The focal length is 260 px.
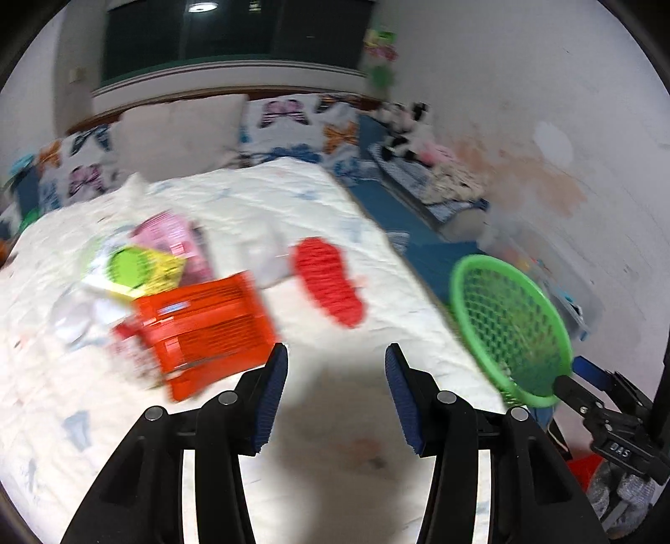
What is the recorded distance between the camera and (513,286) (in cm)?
40.0

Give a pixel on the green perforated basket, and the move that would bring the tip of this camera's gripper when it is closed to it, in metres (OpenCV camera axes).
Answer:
[509, 322], offset (0.350, 0.041, 0.296)

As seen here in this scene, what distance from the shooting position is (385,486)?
151 mm

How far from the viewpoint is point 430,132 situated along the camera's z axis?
1059 mm

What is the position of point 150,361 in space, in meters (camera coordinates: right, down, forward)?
(-0.139, 0.058, 0.154)

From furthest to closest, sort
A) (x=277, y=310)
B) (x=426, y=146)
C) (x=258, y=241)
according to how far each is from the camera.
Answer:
(x=426, y=146) → (x=258, y=241) → (x=277, y=310)

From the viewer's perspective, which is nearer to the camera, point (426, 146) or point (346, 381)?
point (346, 381)

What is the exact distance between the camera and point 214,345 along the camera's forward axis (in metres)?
0.185

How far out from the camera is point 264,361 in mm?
209

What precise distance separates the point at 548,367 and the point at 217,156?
1220mm

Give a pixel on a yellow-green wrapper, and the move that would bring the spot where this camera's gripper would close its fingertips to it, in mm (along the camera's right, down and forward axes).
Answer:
(138, 268), offset (-172, -49, 49)

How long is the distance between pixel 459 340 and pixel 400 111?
1306 millimetres

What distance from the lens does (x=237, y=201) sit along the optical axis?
39.1 centimetres

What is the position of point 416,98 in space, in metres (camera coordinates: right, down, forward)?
(0.476, -1.082, 1.152)

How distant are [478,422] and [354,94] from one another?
1.357 m

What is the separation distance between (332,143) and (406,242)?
575 mm

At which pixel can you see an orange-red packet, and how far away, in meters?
(201, 322), 0.184 meters

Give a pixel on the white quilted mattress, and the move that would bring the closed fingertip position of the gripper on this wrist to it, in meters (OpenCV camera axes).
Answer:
[235,218], offset (-0.147, -0.134, 0.224)

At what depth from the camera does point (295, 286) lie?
28.0 cm

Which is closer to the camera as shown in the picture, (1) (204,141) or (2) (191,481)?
(2) (191,481)

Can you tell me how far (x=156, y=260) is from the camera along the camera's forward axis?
0.631ft

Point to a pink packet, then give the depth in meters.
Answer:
(172,239), 0.250 meters

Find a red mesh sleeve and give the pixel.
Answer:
(329, 285)
